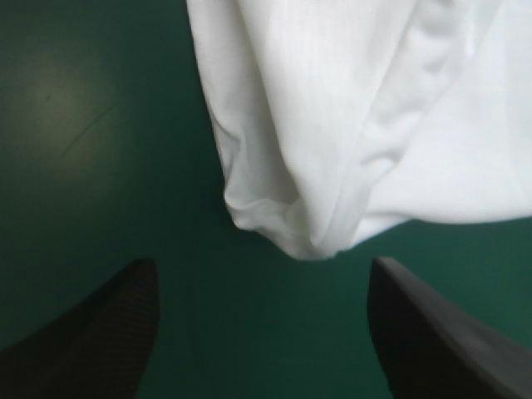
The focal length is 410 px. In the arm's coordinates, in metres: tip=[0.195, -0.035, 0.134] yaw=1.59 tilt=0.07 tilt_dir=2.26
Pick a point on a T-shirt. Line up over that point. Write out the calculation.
T-shirt: at (332, 125)
Spot straight below the gripper: (259, 222)
Offset right in the picture ≈ 0.023 m
Offset up in the picture ≈ 0.043 m
Picture right, in the arm's axes = (cos(yaw), sin(yaw)) = (cos(1.59), sin(1.59)) = (-0.019, 1.000)
Picture up, in the arm's axes = (-sin(yaw), cos(yaw)) = (-1.000, -0.019)
Move = offset right * picture right + offset up * picture up = 0.023 * (-0.019, 1.000) + 0.043 * (-1.000, -0.019) = (-0.043, 0.022) m
Target = tip + move = (0.195, -0.035) + (-0.043, 0.022) = (0.152, -0.013) m
Distance to move = sqrt((-0.043)^2 + 0.022^2) = 0.048 m
Lined up before the move (within 0.02 m)? 0.048 >= 0.02, so no
